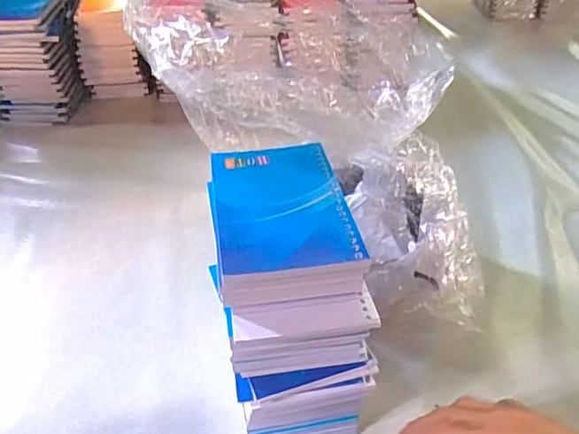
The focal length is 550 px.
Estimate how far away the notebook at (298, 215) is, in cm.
34.6
